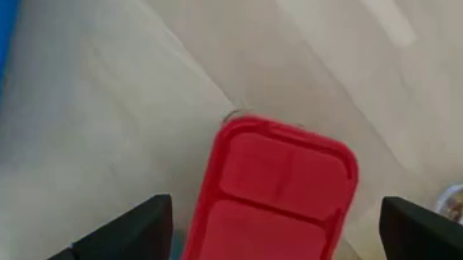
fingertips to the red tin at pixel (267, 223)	0.3 cm left / 1.4 cm down / 1.9 cm forward.
